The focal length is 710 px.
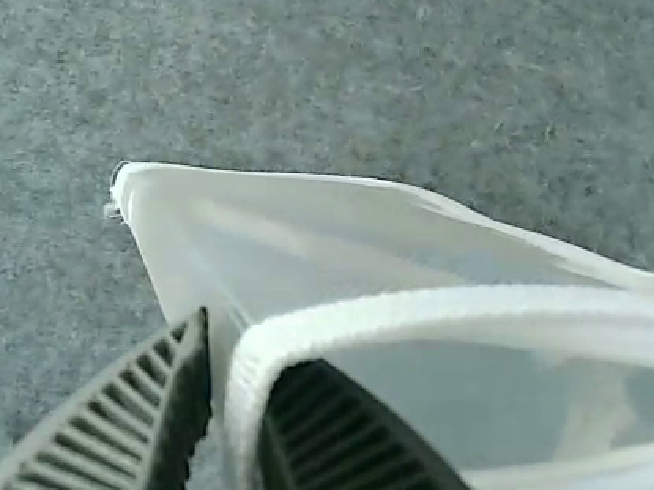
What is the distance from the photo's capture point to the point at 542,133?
33.7 cm

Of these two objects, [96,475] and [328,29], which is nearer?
[96,475]

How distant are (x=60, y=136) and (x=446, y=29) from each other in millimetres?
183

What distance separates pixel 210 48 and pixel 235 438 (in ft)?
0.767

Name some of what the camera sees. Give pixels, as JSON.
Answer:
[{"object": "white pouch", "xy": [416, 251]}]

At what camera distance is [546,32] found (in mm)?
350

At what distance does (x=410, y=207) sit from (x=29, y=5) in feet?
0.610

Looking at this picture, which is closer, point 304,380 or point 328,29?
point 304,380

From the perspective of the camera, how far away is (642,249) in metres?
0.331

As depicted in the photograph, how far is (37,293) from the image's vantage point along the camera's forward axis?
0.275 meters

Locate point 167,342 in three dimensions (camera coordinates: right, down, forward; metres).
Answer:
(-0.029, 0.018, 0.128)

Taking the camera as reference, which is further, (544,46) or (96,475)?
(544,46)

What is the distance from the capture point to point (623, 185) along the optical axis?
338 mm

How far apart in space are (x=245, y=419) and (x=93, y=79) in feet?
0.746

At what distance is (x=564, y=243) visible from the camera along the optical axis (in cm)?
32.4

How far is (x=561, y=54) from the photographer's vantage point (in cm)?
34.9

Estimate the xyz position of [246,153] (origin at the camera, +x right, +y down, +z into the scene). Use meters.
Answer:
(-0.035, -0.039, 0.306)

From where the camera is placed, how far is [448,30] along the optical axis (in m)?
0.340
